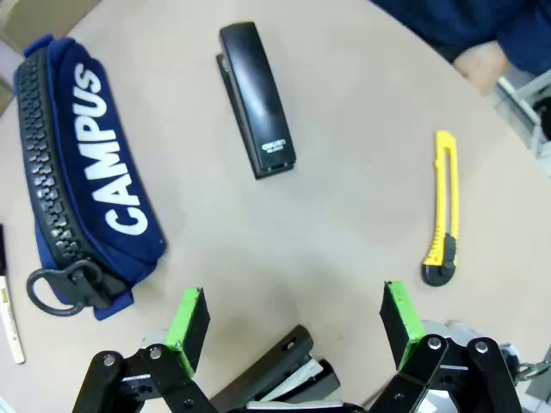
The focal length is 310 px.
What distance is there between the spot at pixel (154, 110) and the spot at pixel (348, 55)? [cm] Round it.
Approx. 19 centimeters
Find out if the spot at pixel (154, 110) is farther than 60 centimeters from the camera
Nope
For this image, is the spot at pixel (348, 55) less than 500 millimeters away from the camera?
Yep
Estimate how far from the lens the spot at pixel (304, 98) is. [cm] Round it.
Approx. 27 centimeters
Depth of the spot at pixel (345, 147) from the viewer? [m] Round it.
Approx. 0.27 meters
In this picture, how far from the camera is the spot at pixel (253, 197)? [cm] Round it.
Approx. 25 centimeters
